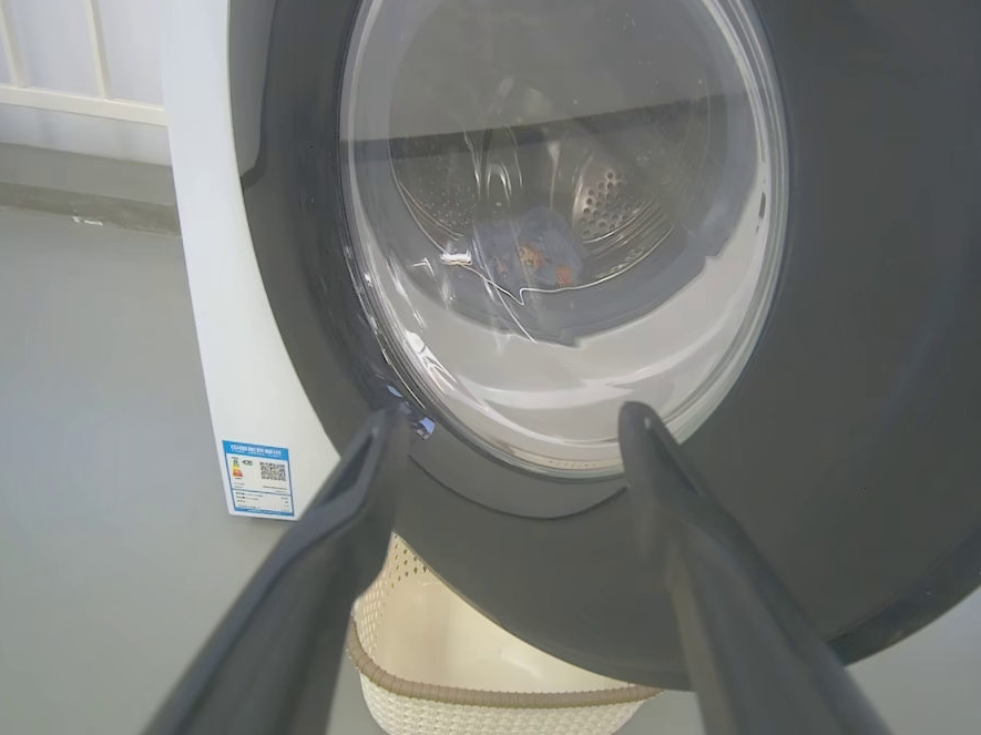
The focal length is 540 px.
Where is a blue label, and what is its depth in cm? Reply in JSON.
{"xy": [261, 479], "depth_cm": 55.5}
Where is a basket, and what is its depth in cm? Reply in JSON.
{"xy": [441, 669], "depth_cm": 50.7}
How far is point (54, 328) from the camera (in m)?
0.83
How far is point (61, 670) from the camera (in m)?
0.44
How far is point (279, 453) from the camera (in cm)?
53.6
